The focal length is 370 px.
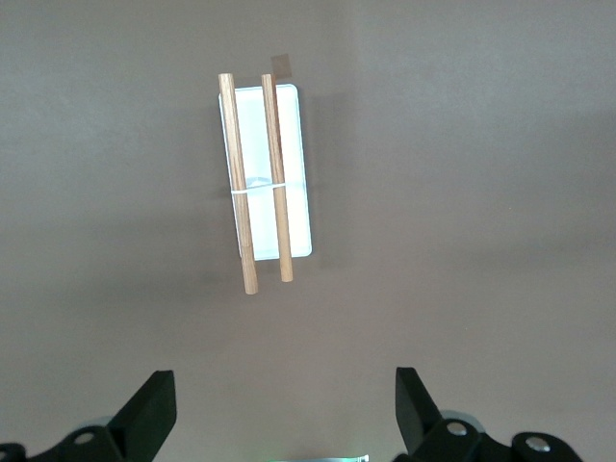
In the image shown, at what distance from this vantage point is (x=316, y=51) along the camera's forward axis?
0.491 meters

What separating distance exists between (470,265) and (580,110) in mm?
263

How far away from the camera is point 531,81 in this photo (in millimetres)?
506

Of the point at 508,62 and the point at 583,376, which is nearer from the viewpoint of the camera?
the point at 508,62

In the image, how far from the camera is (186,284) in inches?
22.31

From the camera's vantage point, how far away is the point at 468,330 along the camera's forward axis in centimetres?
59.6

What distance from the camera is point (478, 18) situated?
19.14 inches

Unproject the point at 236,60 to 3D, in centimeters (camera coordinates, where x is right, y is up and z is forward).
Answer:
(-9.9, 23.2, 49.2)

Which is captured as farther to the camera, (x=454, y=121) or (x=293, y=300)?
(x=293, y=300)

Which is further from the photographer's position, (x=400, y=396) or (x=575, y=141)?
(x=575, y=141)

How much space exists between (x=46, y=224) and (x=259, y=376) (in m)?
0.395

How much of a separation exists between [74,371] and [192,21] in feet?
1.836

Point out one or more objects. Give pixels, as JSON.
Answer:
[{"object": "rack", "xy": [269, 184]}]

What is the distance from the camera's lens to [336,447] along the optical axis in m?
0.646

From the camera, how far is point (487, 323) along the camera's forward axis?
59.4 centimetres

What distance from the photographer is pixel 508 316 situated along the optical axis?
591 mm

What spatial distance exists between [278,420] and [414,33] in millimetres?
627

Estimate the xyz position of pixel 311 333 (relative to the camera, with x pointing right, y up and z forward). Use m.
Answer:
(0.001, -0.156, 0.591)
